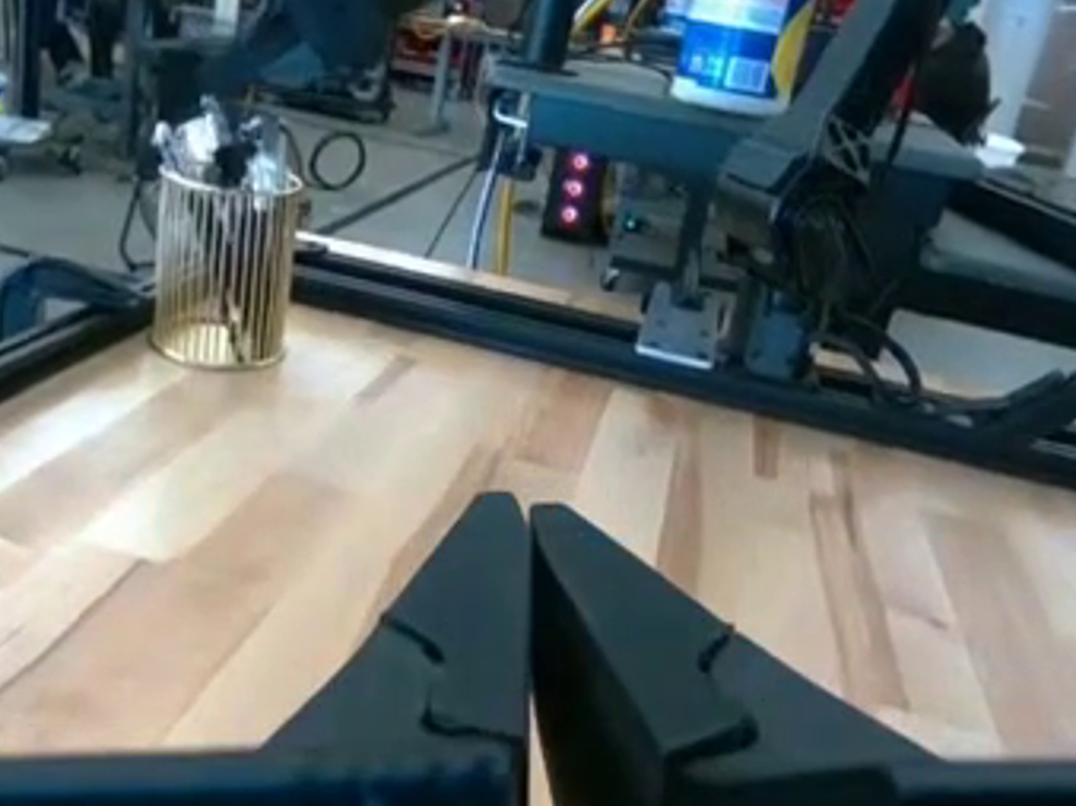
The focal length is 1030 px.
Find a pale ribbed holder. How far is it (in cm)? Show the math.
Location: (226, 226)
Opposite edges: (218, 367), (231, 187)
Apparent span = √((231 − 218)² + (367 − 187)²) = 180 px
Physical span ≈ 10.1 cm
Distance = focal length × physical span ÷ apparent span = 1030 × 10.1 ÷ 180 = 57.8 cm
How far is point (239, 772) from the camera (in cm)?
3.6
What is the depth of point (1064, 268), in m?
0.907
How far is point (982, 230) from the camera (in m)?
0.987
